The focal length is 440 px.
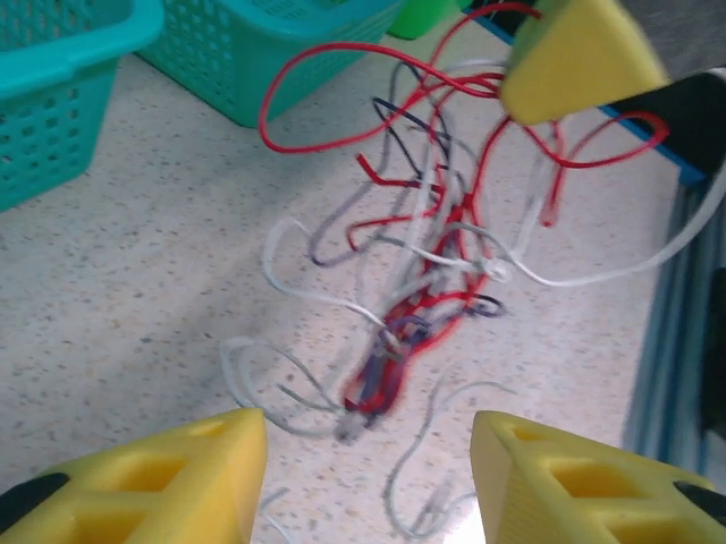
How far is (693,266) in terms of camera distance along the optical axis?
0.448 m

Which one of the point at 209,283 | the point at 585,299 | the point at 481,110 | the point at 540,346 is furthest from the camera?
the point at 481,110

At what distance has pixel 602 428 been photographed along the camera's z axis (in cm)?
28.3

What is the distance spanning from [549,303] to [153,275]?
0.272 meters

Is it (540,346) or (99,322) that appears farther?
(540,346)

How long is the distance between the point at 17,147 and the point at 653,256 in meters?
0.481

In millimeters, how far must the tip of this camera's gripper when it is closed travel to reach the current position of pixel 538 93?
106

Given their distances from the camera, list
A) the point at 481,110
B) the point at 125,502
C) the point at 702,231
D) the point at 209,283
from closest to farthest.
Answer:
the point at 125,502 → the point at 209,283 → the point at 481,110 → the point at 702,231

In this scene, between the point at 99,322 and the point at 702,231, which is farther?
the point at 702,231

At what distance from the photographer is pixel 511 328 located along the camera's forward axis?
0.305 metres

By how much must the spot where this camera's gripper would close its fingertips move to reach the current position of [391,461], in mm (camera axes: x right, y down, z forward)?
(14, 64, 134)

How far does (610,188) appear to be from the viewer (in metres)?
0.457

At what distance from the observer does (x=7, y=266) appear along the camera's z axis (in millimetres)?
216

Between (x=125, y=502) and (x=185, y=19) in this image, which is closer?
(x=125, y=502)

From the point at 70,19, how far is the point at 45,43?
79 millimetres

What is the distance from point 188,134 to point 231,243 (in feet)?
0.311

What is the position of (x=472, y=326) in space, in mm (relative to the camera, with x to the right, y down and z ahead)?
(73, 37, 294)

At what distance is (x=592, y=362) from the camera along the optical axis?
1.026ft

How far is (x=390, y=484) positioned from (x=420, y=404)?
0.047 m

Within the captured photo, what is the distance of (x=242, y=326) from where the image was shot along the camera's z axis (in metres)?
0.240

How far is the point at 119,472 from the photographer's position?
6.7cm

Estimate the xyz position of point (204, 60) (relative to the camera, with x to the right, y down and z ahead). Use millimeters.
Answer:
(-102, -136, 282)

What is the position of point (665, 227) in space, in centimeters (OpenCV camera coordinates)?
(31.4, -4.6, 45.4)

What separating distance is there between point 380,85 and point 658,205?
326 mm

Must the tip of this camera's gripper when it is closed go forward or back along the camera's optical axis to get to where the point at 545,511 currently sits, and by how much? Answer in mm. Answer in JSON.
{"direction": "back", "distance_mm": 35}

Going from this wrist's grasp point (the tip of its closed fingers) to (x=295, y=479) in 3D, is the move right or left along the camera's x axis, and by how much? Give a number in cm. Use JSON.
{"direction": "left", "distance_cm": 3.3}

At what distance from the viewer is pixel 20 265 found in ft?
0.715
